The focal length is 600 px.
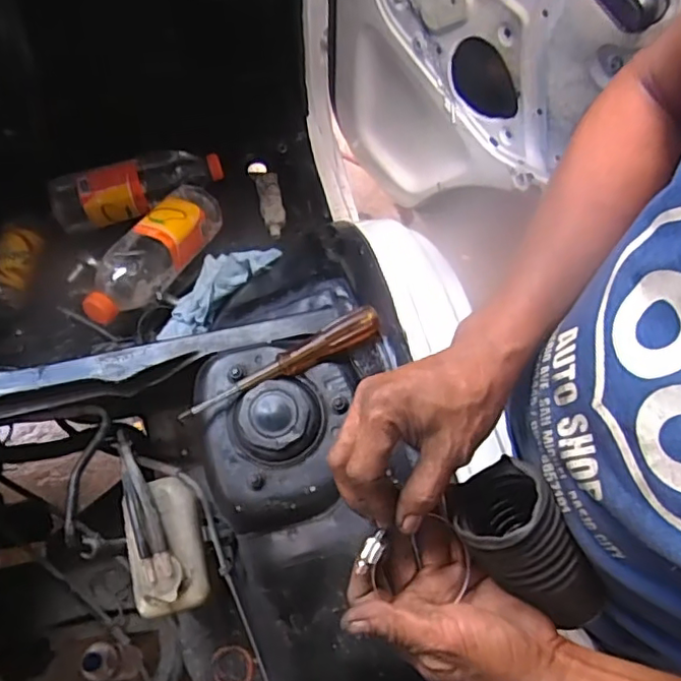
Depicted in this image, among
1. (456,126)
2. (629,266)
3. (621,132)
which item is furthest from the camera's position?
(456,126)

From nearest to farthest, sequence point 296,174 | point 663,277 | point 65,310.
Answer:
point 663,277 → point 65,310 → point 296,174

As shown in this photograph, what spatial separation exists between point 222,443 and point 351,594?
0.718ft

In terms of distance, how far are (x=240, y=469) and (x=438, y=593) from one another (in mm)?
230

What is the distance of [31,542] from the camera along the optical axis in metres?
0.895

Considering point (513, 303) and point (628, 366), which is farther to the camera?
point (513, 303)

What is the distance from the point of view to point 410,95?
2.598ft

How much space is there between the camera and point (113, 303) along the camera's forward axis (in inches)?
30.18

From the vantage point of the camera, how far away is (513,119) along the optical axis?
0.667 metres

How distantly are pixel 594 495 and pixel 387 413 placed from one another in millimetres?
127

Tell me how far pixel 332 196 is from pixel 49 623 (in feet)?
2.414

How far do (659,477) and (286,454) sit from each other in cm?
33.3

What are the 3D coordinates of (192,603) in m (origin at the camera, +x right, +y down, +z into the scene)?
(-0.145, 0.257, 0.587)

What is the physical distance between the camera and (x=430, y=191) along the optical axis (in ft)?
2.832

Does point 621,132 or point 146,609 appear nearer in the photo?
point 621,132

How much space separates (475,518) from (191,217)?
23.43 inches

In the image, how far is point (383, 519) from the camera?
1.265 ft

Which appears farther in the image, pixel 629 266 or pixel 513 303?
pixel 513 303

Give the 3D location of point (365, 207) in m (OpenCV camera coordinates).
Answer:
(0.069, -0.369, 1.692)

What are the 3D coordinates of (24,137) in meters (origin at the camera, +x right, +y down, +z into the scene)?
(-0.433, -0.278, 0.847)

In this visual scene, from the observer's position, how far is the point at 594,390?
0.333 meters

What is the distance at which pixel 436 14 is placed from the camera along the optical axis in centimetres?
67.0

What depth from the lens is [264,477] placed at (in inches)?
21.85
